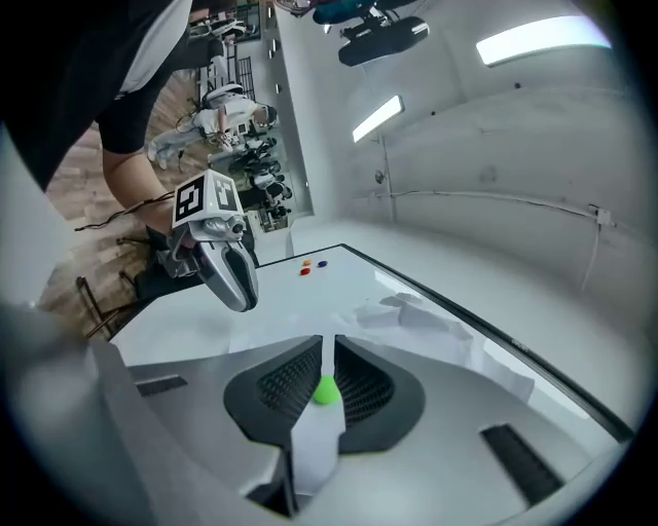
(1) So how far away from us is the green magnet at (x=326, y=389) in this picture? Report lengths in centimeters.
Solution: Somewhere near 12.8 centimeters.
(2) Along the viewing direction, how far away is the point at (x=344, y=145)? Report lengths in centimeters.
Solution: Approximately 322.8 centimeters.
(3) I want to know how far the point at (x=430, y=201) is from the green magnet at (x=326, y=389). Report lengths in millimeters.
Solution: I'd say 2068 millimeters.
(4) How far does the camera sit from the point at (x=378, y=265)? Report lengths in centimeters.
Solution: The camera is 37.8 centimeters from the point at (x=378, y=265).
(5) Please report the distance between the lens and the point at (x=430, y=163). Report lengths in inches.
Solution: About 59.4 inches from the camera.
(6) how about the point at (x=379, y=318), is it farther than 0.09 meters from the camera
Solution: Yes
